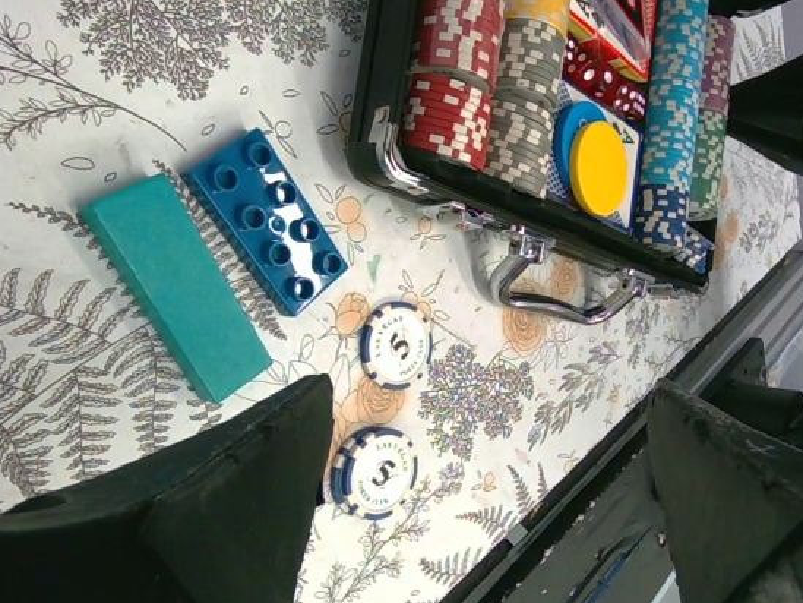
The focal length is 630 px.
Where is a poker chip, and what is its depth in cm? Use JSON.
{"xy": [373, 474], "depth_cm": 27.4}
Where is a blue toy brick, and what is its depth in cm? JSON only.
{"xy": [141, 223], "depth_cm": 19.5}
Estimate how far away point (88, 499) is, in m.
0.075
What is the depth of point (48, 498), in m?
0.077
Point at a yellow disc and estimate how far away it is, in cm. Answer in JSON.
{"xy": [597, 157], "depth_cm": 33.3}
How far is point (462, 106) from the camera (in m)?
0.249
